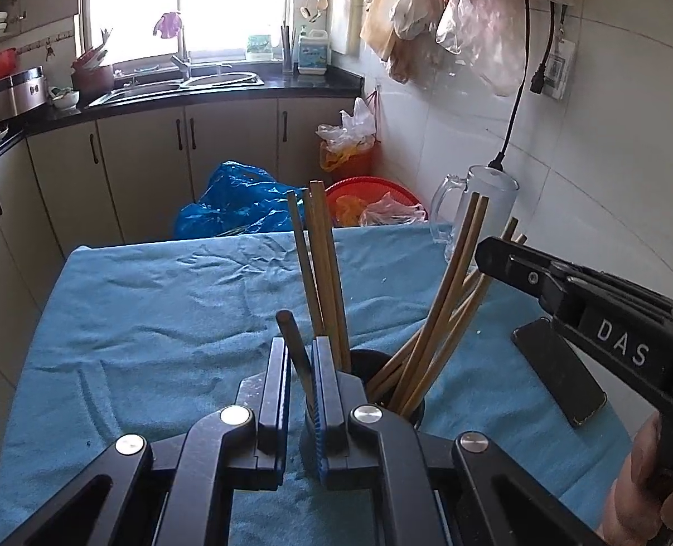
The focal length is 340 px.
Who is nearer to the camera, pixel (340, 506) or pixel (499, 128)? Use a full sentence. Of pixel (340, 506) and pixel (499, 128), the lower depth value goes to pixel (340, 506).
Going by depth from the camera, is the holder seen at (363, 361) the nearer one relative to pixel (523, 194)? yes
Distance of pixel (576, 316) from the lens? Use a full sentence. Pixel (576, 316) lies at roughly 91 millimeters from the camera.
